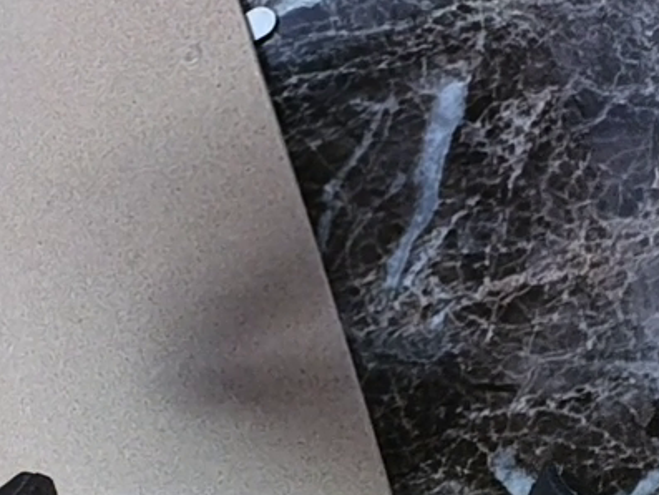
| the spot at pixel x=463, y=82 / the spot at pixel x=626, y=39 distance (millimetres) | 34 |
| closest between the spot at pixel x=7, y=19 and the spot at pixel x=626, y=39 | spot at pixel x=626, y=39 |
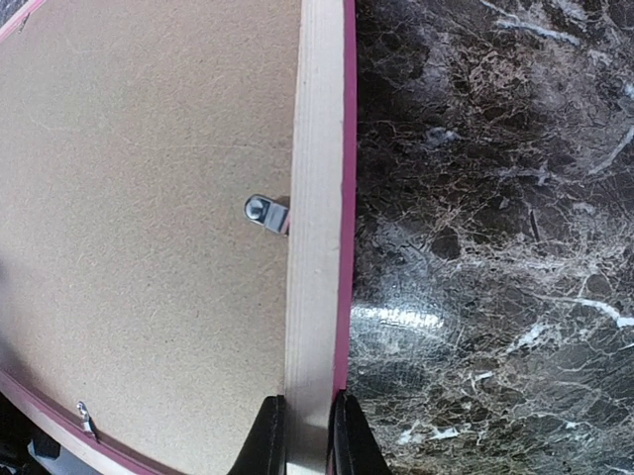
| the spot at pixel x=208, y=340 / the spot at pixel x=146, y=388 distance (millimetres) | 44 |
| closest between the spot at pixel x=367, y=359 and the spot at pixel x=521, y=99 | spot at pixel x=521, y=99 |
